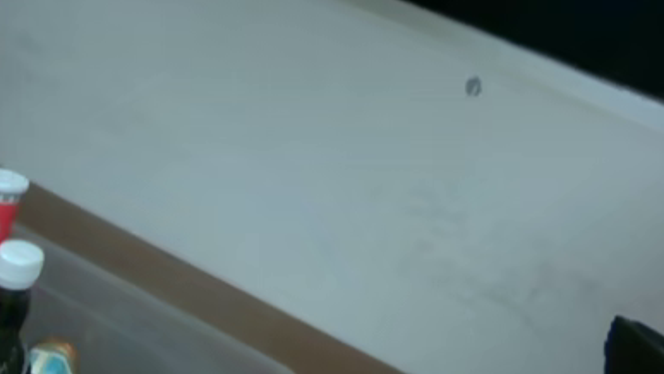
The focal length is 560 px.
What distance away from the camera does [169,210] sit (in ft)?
2.29

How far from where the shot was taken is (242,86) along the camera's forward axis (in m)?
0.66

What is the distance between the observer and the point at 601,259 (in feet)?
2.08

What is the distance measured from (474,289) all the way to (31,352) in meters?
0.46

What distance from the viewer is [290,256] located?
0.69 metres

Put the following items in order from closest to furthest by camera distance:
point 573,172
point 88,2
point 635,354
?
1. point 635,354
2. point 573,172
3. point 88,2

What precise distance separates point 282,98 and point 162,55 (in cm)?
16.1

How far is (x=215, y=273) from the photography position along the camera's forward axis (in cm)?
70.4

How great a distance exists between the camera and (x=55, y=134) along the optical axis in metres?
0.71

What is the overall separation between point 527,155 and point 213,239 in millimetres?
383

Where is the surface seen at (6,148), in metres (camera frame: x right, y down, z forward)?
(-0.442, -0.052, 0.722)

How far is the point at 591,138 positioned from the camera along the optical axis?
2.006 ft

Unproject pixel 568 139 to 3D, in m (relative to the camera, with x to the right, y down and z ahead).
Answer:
(0.254, -0.052, 0.615)

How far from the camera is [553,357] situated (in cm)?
66.0

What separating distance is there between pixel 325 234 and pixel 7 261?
1.246 feet

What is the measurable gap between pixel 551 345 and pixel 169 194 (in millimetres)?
487

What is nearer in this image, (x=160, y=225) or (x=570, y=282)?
(x=570, y=282)

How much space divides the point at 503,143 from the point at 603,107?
104 mm

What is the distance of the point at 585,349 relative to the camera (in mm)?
653

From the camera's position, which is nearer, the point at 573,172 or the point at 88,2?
the point at 573,172

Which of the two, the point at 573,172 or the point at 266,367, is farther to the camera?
the point at 573,172

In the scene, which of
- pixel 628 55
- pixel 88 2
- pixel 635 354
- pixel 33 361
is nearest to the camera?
pixel 635 354

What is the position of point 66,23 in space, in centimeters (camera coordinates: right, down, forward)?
(-34.1, -21.0, 67.9)
